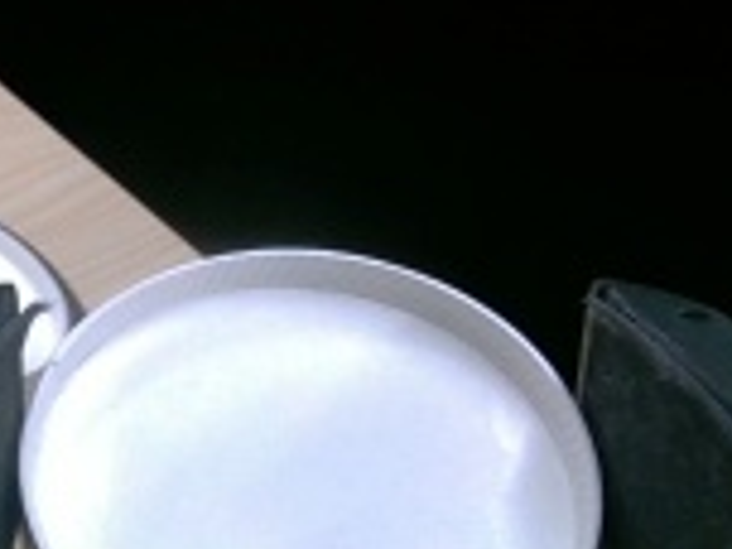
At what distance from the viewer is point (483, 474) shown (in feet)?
0.317

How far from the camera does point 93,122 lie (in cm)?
122.4

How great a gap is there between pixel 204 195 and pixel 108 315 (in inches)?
43.86

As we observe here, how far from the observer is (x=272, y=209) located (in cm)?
118.0

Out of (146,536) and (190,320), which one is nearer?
(146,536)

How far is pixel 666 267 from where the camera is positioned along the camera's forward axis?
107.1 centimetres

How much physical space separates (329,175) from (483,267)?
0.628 feet

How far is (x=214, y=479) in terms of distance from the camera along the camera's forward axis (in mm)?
92

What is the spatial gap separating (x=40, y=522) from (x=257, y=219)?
1.111 metres

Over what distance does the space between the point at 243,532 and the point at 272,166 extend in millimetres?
1092

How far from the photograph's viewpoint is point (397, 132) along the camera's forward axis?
1116 mm

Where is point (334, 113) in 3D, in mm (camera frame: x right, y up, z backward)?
(-37, 172, -1132)

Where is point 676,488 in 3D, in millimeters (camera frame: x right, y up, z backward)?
(25, -18, -90)

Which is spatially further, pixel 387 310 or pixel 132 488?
pixel 387 310

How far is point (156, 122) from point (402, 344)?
44.49 inches

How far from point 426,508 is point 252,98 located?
1.091 m

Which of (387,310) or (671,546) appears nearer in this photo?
(671,546)

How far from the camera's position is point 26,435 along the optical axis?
0.091m

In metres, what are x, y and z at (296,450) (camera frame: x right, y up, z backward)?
(-0.007, -0.016, -0.096)

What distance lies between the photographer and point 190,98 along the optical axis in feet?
3.864

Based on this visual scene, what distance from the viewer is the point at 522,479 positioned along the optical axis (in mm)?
97
